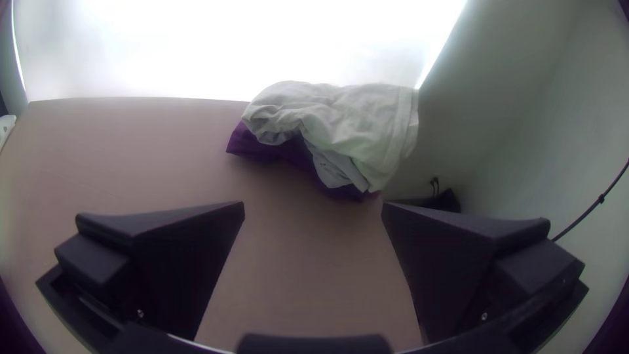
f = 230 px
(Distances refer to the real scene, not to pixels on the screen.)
From the spot at x=369, y=296 to the spot at x=196, y=160 it is 38 cm.
The depth of the spot at x=369, y=296 is 29 cm.
Of the spot at x=159, y=202 and the spot at x=280, y=74, the one in front from the camera's view is the spot at x=159, y=202.
